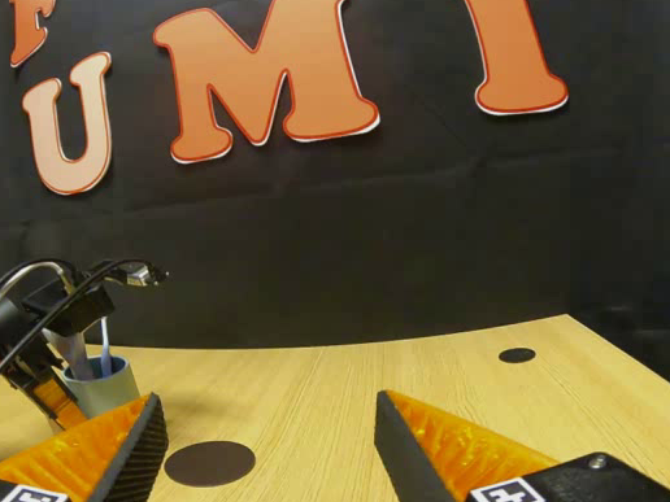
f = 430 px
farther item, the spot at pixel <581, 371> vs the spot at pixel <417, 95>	spot at pixel <417, 95>
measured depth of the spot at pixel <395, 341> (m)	0.725
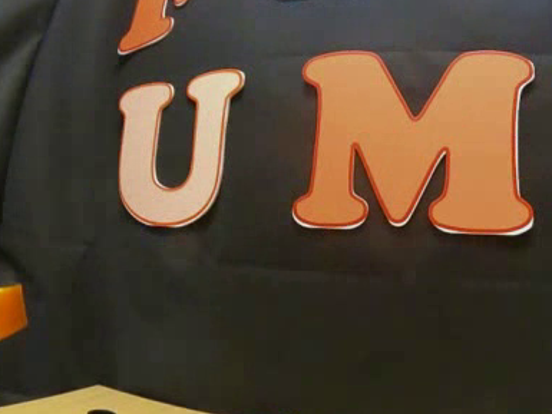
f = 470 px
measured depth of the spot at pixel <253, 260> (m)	0.790
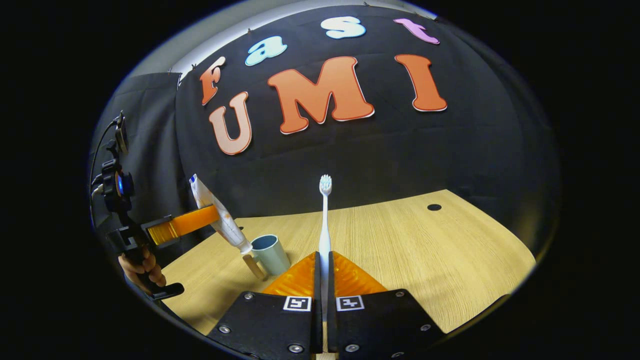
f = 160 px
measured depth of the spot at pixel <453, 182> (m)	0.539
